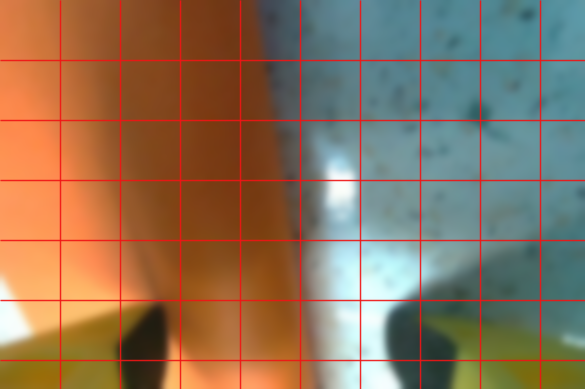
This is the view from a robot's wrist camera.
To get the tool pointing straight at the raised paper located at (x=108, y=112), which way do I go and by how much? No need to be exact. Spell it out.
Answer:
Thirty-two millimetres left / forty-five millimetres up.
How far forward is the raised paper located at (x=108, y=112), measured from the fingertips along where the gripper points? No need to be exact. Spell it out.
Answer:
Six millimetres.
